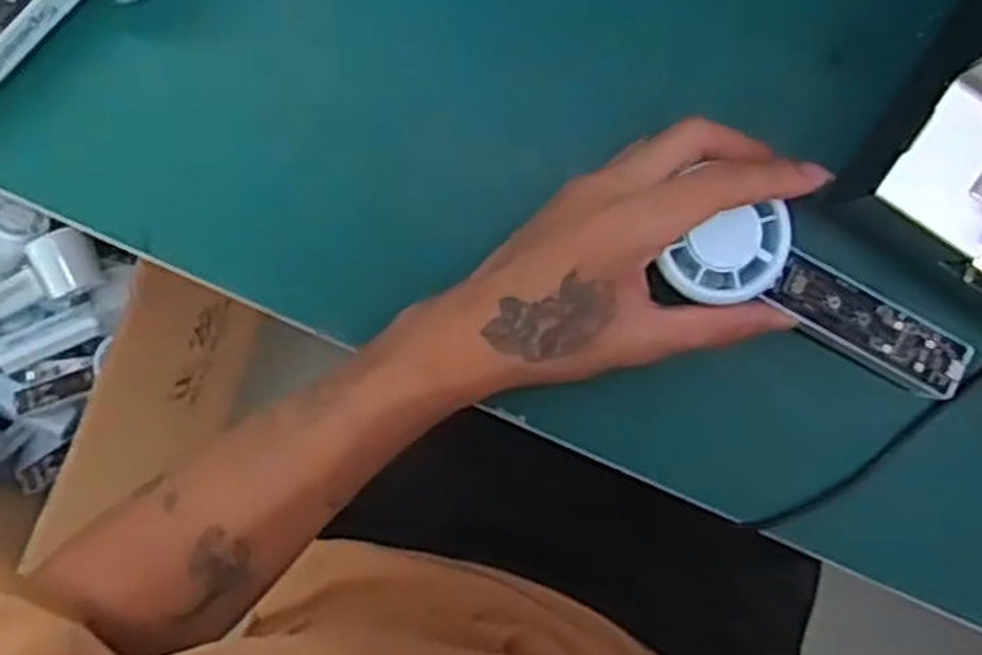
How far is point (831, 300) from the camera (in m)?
0.40
